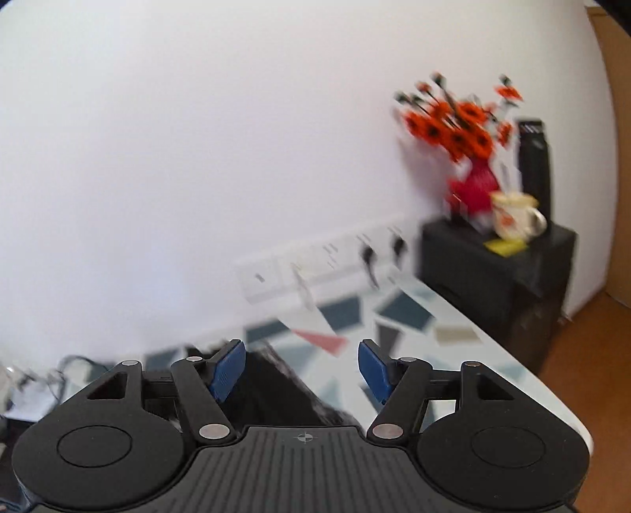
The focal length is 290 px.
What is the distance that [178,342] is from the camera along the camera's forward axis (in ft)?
2.228

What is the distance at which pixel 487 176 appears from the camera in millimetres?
547

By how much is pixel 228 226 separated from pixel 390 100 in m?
0.475

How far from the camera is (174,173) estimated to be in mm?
547

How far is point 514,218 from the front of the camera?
459mm

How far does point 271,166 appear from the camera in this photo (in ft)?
1.934

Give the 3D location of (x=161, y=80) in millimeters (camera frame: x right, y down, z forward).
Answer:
(-287, -402, 459)

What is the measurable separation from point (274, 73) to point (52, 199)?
0.568 meters

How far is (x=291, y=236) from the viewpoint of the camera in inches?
25.84

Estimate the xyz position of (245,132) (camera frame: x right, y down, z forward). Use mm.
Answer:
(-114, -294, 550)

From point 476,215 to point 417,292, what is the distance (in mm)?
237

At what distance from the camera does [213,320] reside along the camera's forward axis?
68.2 centimetres

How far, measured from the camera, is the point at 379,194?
2.189ft

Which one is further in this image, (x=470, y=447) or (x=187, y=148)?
(x=187, y=148)

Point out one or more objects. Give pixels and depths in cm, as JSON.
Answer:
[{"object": "table", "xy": [454, 336], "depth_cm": 52.0}]

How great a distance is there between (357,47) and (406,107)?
184 millimetres

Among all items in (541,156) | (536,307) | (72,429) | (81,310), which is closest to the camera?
(72,429)

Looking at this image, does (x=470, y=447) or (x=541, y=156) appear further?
(x=541, y=156)
